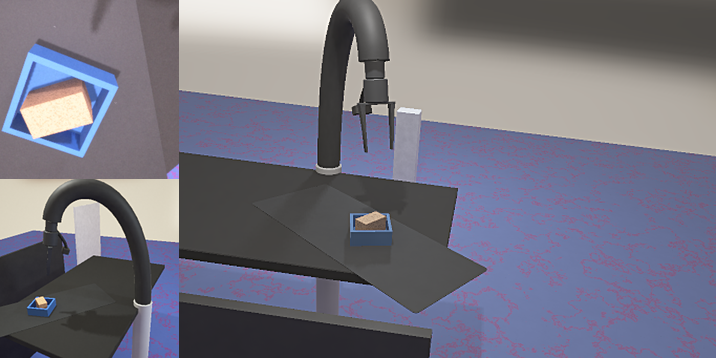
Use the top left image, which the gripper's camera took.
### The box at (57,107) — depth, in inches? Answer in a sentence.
From the lens, the box at (57,107) is about 10.5 in away.

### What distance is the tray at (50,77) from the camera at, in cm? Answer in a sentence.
The tray at (50,77) lies at roughly 30.7 cm from the camera.

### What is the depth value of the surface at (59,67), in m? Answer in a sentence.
From the lens, the surface at (59,67) is about 0.263 m away.

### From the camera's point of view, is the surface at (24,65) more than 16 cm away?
yes

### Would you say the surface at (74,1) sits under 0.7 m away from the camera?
yes

